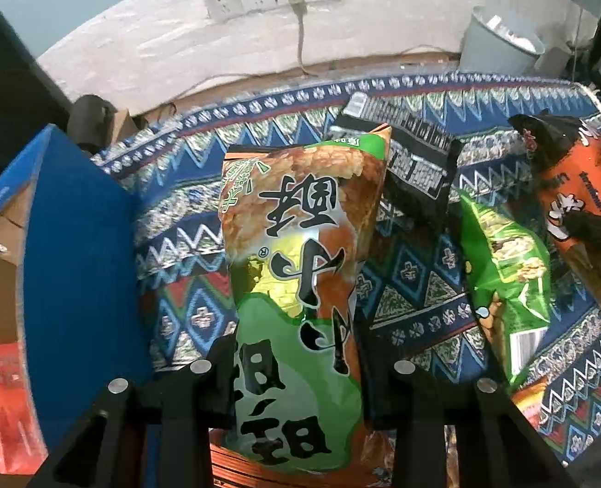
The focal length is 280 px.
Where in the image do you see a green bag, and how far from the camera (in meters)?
(298,280), 0.078 meters

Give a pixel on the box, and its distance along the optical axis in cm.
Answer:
[81, 252], 13.5 cm

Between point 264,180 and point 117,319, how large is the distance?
0.459 feet

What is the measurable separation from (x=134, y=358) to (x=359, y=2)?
0.85 meters

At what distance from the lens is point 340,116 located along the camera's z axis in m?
0.19

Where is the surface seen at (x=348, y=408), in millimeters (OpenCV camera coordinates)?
(13, 44, 66)

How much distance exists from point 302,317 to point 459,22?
101.6 cm

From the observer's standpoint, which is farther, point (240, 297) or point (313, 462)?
point (240, 297)

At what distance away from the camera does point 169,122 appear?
22.9cm

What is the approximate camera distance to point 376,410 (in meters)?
0.06

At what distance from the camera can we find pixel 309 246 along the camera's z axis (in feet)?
0.26

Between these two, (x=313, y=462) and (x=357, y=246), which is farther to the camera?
(x=357, y=246)

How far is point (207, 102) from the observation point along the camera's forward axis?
0.76 metres

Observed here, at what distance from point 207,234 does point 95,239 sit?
0.266 ft

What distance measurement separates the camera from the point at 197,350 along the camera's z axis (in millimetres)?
159

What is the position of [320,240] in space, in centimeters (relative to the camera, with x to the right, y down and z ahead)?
(0.6, -0.1, 8.1)

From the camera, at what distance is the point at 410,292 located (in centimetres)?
18.4

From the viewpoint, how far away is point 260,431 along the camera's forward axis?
0.06 m

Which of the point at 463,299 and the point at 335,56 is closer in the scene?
the point at 463,299
